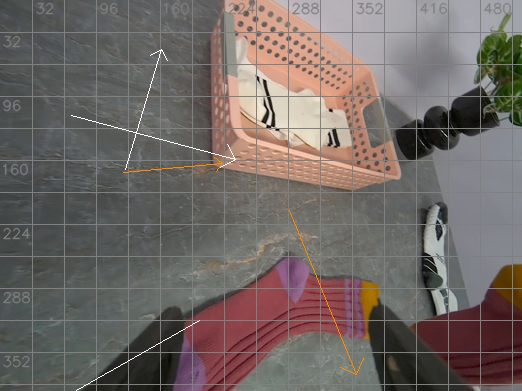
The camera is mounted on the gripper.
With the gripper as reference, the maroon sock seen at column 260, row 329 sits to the left.
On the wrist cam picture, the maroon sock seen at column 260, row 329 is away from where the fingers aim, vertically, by sixteen centimetres down.
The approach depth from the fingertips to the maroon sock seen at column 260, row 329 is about ten centimetres.
